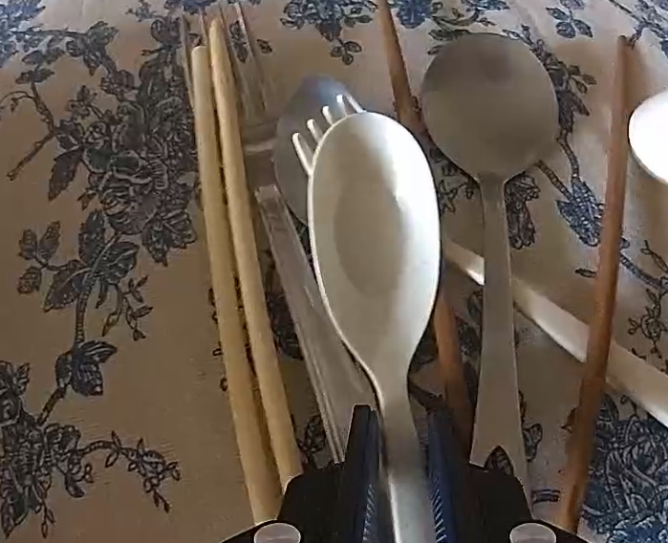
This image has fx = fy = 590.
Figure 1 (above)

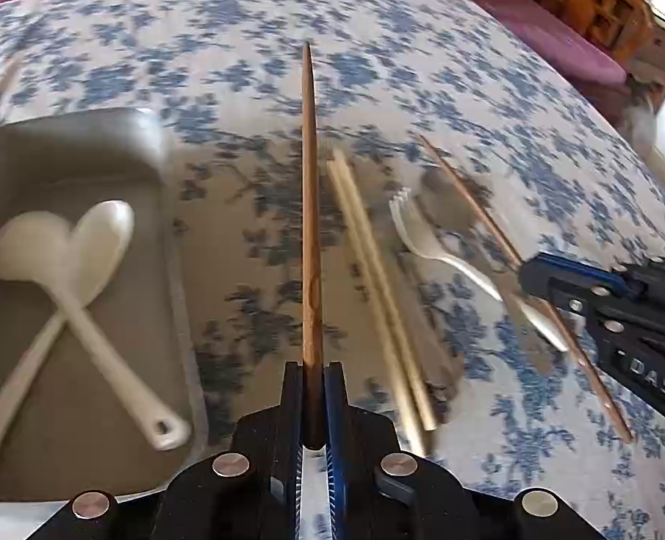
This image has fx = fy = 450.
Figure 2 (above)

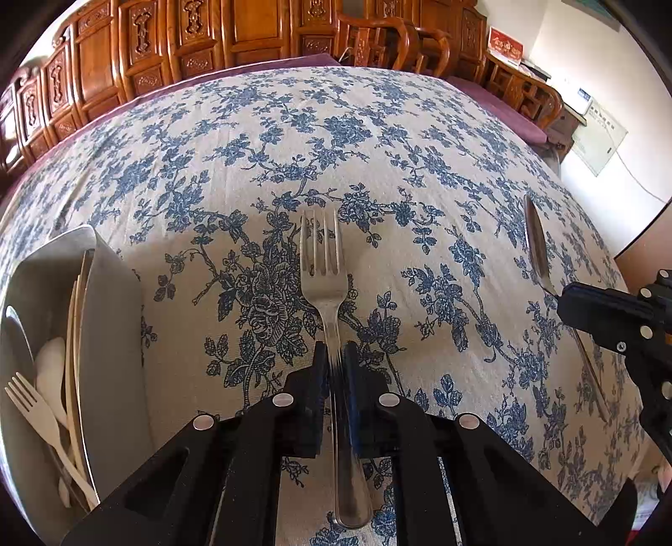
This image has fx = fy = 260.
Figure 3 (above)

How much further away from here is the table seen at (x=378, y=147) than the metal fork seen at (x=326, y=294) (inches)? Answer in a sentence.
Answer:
Seen from the camera, the table seen at (x=378, y=147) lies further off than the metal fork seen at (x=326, y=294) by about 3.1 inches.
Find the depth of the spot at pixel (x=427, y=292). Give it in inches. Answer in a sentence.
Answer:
Relative to the camera, the spot at pixel (x=427, y=292) sits at a depth of 6.0 inches.
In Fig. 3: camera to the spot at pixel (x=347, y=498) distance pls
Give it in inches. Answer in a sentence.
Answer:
The distance from the camera to the spot at pixel (x=347, y=498) is 3.7 inches.
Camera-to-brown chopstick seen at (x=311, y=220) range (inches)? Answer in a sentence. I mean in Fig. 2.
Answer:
Relative to the camera, the brown chopstick seen at (x=311, y=220) sits at a depth of 6.2 inches.
